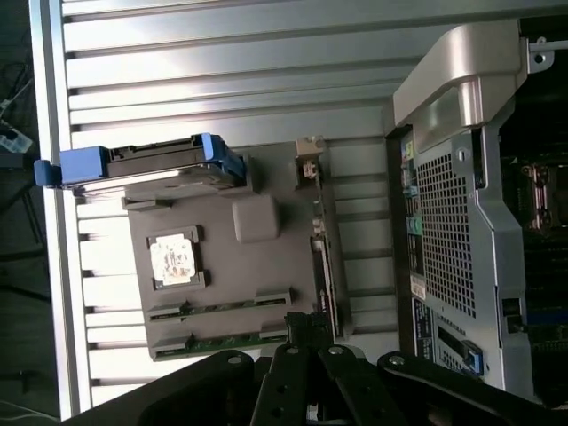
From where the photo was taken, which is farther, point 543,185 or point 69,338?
point 69,338

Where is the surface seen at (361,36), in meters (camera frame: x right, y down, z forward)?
(0.083, -0.190, 0.365)

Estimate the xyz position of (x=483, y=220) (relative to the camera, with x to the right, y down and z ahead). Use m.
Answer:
(0.118, 0.002, 0.204)

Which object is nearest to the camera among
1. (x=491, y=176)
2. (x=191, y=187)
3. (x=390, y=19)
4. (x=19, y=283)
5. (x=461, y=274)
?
(x=491, y=176)

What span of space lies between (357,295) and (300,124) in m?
0.189

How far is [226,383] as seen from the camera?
0.092m

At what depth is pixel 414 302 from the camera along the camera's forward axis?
0.346 metres

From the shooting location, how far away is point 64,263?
1.255 feet

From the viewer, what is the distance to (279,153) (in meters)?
0.364

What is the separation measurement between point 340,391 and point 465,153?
18.1cm

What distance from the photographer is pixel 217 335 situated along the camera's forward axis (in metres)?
0.365

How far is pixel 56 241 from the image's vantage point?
1.243ft

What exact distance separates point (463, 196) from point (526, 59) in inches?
3.32

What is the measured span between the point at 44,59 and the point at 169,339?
1.097ft

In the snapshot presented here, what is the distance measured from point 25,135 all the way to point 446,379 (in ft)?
4.994

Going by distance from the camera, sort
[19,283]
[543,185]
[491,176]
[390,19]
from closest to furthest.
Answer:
[491,176] → [543,185] → [390,19] → [19,283]

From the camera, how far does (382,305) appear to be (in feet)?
1.200

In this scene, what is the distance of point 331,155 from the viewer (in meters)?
0.369

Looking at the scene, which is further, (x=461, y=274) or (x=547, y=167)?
(x=547, y=167)

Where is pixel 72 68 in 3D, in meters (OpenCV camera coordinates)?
(-0.231, -0.163, 0.379)

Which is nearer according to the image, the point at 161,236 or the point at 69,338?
the point at 161,236

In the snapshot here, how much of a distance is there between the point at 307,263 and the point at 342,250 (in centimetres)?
3.9

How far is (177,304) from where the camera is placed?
35.6cm
